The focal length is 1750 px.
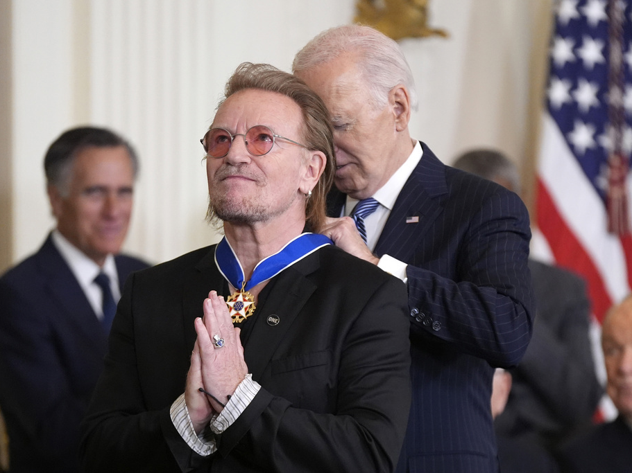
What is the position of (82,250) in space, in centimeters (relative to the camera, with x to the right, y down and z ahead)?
(-104, 6, 778)

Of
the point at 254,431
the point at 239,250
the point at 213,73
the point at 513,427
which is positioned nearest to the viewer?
the point at 254,431

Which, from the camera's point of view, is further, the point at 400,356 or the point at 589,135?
the point at 589,135

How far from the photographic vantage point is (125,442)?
4.01 m

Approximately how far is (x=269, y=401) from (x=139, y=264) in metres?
4.86

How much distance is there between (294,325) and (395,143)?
104 centimetres

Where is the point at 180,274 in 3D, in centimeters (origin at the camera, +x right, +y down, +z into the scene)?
(-35, 10, 451)

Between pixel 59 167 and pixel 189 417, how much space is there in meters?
4.31

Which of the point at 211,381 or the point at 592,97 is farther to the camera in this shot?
the point at 592,97

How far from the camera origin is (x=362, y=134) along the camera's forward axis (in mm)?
4840

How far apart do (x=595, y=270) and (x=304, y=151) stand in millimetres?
7810

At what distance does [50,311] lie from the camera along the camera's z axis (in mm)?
7115

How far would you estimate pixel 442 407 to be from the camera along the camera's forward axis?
14.9 ft

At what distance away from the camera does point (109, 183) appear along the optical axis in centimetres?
803

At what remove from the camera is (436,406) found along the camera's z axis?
14.9ft

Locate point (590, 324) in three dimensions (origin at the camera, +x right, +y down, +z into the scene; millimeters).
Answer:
(1434, 461, 9177)

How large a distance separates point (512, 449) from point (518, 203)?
2566mm

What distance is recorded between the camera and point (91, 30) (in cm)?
944

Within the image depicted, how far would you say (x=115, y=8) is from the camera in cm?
960

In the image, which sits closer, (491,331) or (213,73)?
(491,331)

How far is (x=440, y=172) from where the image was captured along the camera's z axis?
16.6 feet

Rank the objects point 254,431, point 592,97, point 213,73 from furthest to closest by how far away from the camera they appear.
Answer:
point 592,97 → point 213,73 → point 254,431

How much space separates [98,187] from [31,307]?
1062mm
